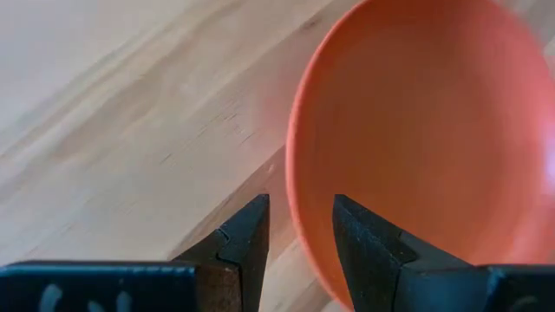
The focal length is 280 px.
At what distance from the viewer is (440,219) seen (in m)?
0.185

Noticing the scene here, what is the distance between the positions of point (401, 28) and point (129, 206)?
0.585 feet

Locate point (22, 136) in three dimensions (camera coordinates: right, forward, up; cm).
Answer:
(-11.1, 12.0, 0.9)

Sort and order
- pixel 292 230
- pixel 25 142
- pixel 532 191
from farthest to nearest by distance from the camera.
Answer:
pixel 532 191, pixel 292 230, pixel 25 142

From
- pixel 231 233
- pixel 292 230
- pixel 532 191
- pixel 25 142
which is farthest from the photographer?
pixel 532 191

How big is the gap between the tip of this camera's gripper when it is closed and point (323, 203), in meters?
0.045

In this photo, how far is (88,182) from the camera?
0.128m

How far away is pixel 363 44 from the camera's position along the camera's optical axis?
0.155m

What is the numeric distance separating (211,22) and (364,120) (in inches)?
3.96

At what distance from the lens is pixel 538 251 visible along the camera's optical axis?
0.595 feet

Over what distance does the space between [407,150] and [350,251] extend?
114 millimetres

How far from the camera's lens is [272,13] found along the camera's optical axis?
0.156 m

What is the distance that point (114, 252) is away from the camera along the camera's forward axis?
0.432 feet

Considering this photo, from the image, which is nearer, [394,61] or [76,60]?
[76,60]

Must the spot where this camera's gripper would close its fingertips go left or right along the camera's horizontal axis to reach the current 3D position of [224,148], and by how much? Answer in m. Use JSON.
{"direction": "left", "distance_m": 0.039}

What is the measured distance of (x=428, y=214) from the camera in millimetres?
182

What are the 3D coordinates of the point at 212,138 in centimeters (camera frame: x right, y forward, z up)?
(-3.5, 14.6, 1.0)

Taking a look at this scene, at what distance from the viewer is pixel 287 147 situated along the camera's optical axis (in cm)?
12.8

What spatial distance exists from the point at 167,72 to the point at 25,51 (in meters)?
0.058

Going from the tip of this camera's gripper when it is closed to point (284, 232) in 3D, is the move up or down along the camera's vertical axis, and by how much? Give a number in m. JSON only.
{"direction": "down", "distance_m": 0.023}

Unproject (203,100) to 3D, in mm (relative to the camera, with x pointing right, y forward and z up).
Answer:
(-39, 145, 30)

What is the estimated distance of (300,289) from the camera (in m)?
0.162

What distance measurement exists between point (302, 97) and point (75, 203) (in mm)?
114

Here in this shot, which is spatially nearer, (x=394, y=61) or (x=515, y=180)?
(x=394, y=61)

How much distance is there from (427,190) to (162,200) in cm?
16.0

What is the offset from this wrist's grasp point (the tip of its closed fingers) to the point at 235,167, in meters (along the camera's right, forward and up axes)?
(-0.033, 0.040, 0.014)

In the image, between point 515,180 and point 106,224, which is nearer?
point 106,224
